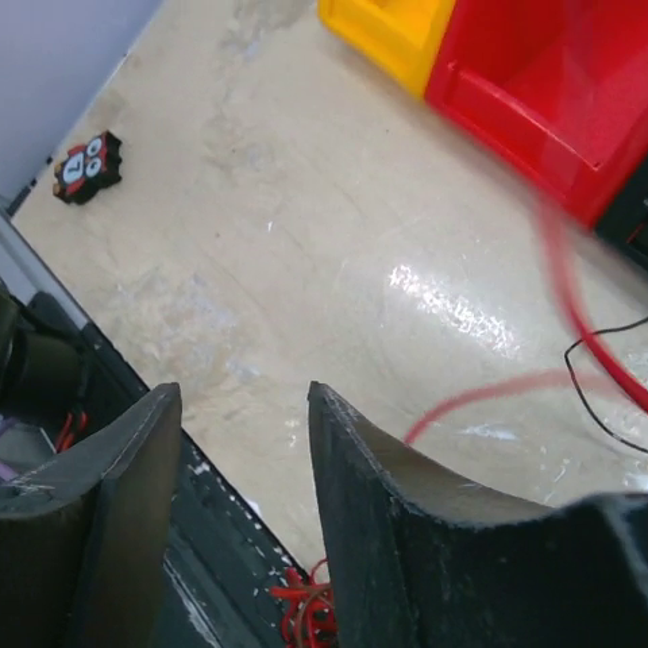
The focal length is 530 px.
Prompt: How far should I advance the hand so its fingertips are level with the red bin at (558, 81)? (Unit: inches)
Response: 8.3

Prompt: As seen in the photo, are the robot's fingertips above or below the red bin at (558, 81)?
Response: below

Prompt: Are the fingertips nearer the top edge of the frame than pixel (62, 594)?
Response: yes

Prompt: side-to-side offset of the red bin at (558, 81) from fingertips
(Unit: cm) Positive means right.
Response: +17.3

